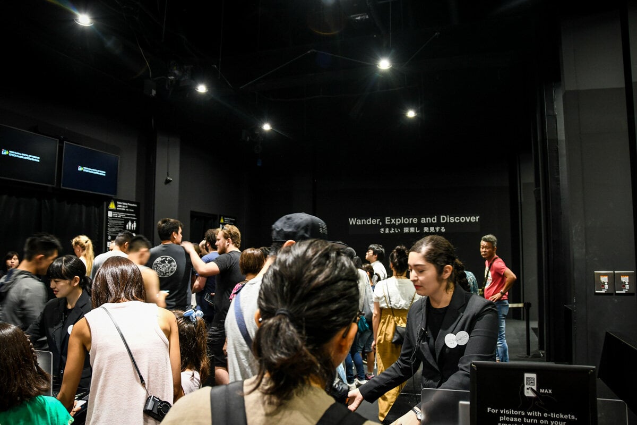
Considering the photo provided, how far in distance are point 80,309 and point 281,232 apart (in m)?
1.58

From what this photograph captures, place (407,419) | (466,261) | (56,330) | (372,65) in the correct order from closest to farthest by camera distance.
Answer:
(407,419)
(56,330)
(372,65)
(466,261)

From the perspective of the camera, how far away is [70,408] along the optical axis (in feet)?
6.06

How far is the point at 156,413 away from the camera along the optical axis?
173 centimetres

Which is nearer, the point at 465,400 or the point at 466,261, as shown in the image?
the point at 465,400

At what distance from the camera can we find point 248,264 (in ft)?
10.8

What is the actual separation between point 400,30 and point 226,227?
3.88m

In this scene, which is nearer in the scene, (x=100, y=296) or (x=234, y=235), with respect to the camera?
(x=100, y=296)

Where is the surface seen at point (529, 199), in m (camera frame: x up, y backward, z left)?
(0.26, -8.45, -4.21)

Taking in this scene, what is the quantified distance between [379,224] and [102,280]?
7.77 metres

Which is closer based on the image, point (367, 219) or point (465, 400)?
point (465, 400)

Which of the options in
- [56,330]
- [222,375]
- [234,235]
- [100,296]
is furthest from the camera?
[234,235]

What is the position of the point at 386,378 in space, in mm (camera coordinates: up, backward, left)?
(-677, -1729, -276)

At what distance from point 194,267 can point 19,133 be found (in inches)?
120

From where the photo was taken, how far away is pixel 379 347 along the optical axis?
142 inches

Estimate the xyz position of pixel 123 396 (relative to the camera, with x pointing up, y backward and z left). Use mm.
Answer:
(-735, -1698, 779)

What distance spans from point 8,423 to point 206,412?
3.61 ft

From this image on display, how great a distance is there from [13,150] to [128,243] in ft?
6.97

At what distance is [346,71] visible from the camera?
254 inches

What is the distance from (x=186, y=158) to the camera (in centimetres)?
820

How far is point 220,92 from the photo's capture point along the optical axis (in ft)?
22.9

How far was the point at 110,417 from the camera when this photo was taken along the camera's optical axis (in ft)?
5.50

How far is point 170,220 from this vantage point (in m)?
4.15
